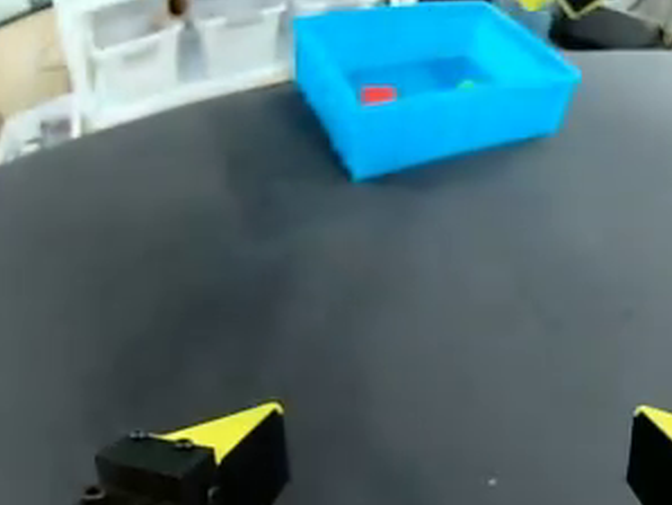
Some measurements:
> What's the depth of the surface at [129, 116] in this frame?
1417 mm
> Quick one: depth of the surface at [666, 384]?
260 mm
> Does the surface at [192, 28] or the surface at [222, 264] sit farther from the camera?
the surface at [192, 28]
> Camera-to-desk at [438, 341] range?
289 mm
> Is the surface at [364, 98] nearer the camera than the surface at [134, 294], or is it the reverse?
the surface at [134, 294]
